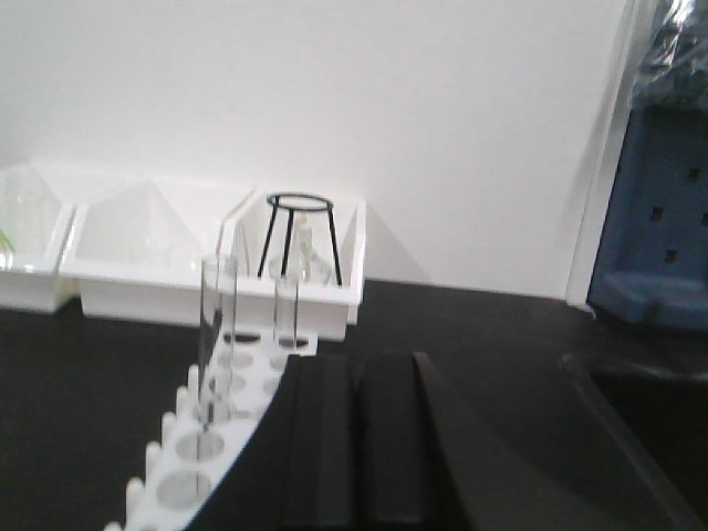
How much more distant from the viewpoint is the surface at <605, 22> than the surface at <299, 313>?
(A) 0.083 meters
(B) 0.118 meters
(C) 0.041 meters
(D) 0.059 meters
(B)

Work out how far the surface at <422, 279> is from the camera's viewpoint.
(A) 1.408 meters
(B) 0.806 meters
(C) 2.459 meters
(B)

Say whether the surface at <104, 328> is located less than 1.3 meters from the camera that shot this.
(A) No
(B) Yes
(B)

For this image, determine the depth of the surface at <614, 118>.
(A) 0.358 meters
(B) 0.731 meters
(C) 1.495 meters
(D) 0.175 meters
(B)

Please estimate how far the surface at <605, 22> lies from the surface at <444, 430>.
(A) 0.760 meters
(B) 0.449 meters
(A)

